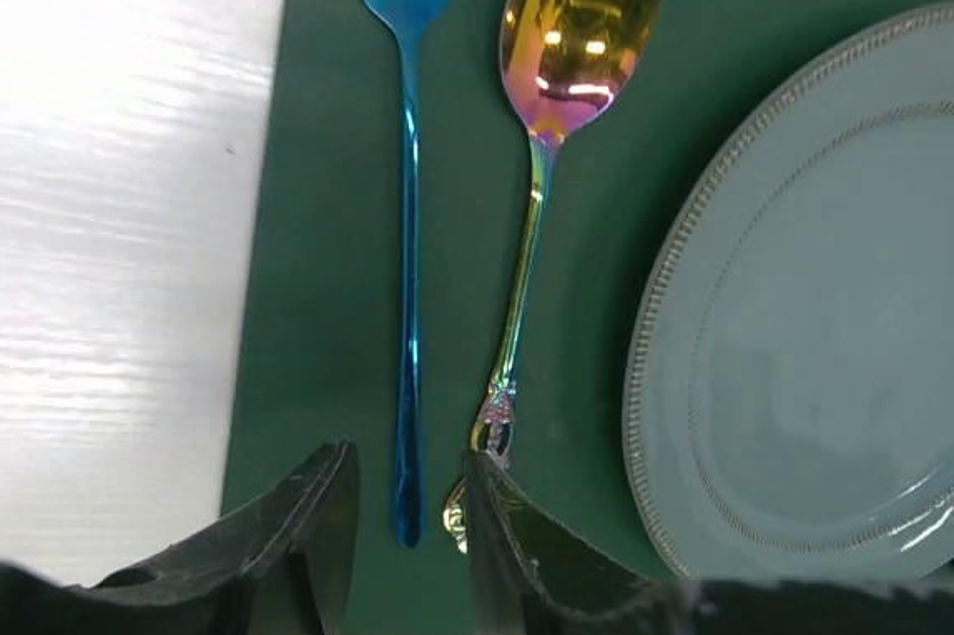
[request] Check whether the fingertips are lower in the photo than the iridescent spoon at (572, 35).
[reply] Yes.
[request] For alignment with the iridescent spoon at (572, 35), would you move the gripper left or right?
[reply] right
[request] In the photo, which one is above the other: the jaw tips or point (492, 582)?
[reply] The jaw tips.
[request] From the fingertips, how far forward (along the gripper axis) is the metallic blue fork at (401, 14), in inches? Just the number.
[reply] 3.8
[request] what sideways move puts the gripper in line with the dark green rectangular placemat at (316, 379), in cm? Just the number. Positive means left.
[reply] +3.0
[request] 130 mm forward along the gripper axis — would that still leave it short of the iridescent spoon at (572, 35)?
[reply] No.
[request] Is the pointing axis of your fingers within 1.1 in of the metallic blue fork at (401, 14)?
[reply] No.
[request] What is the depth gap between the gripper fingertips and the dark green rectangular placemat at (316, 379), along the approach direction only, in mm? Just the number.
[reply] 44
